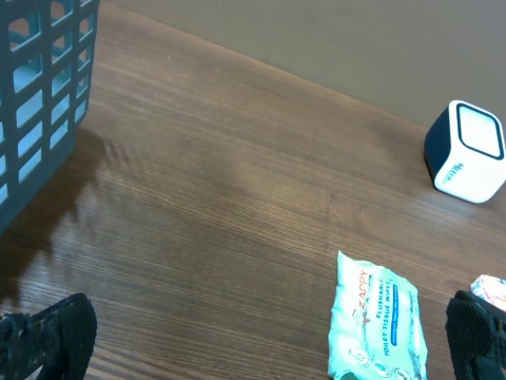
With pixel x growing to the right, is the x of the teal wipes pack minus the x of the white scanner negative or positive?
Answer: Negative.
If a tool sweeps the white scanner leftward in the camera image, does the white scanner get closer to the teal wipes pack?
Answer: Yes.
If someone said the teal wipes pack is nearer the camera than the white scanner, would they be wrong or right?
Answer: Right.
